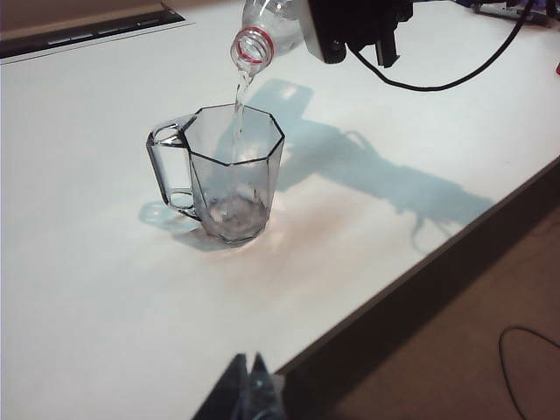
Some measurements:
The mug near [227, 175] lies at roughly 29.8 cm from the camera.
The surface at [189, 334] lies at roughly 30.4 cm from the camera.
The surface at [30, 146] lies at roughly 43.3 cm from the camera.
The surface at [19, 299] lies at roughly 31.2 cm from the camera.
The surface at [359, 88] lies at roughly 57.7 cm from the camera.
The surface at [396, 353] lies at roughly 110.5 cm from the camera.
